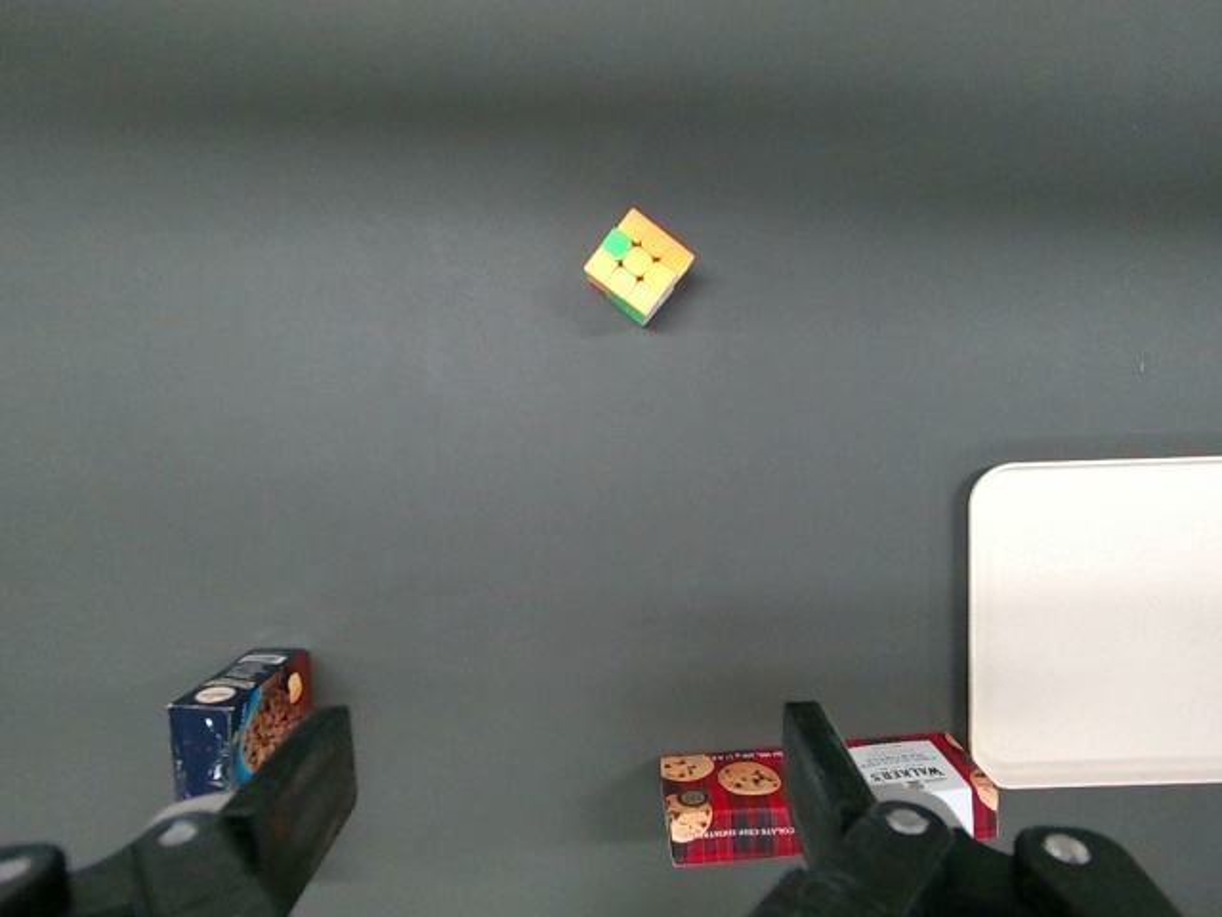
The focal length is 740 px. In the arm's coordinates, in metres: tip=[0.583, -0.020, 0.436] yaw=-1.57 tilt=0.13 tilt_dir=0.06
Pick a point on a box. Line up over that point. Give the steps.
Box: pixel (235, 717)
Going straight down, the gripper lands at: (603, 511)
Offset right in the picture: about -0.247 m
Offset up in the picture: about -0.127 m
Picture right, in the arm's axes = (cos(yaw), sin(yaw)) = (cos(-1.57), sin(-1.57)) = (0.001, -1.000)
Picture up, in the arm's axes = (-sin(yaw), cos(yaw)) = (1.000, 0.001)
Move = offset right * picture right + offset up * picture up = -0.247 * (0.001, -1.000) + (-0.127) * (1.000, 0.001) = (-0.127, 0.247) m
Target = tip + move = (0.583, -0.020) + (-0.127, 0.247) = (0.456, 0.227) m
Length of the move = sqrt((-0.127)^2 + 0.247^2) = 0.278 m
Lined up to begin with (within 0.02 m)? 0.278 >= 0.02, so no
